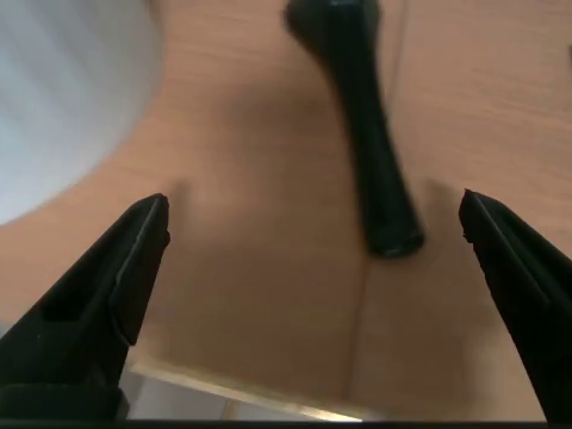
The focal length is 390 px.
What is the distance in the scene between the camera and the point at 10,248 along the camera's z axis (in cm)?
15.3

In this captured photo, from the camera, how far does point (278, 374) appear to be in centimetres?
13.4

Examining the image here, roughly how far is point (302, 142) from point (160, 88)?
7.3cm

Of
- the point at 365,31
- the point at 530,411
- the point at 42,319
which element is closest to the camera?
the point at 42,319

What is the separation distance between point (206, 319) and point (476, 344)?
97 mm

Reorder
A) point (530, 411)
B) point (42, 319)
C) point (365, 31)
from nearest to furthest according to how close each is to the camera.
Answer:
point (42, 319) < point (530, 411) < point (365, 31)

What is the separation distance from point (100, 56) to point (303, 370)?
14.2cm

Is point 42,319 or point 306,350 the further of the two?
point 306,350

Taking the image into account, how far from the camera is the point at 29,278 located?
0.488 ft

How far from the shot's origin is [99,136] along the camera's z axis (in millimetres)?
164

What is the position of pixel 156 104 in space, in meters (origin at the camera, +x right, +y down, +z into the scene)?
(-0.060, -0.051, 0.181)

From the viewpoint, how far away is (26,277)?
14.9cm

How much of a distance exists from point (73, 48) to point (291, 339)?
0.429 feet

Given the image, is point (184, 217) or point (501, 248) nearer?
point (501, 248)

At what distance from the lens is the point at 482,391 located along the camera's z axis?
13.1 centimetres

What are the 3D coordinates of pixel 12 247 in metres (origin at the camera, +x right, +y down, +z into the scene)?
(-0.109, 0.013, 0.154)

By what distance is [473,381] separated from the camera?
0.132 metres

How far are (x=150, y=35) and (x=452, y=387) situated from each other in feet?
0.630

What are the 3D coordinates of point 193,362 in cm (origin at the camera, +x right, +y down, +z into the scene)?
(-3.2, 5.2, 13.6)

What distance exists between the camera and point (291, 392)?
132 millimetres

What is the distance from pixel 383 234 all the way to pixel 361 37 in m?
0.093

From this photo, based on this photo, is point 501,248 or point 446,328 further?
point 446,328

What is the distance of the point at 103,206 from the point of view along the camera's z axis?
0.161 metres
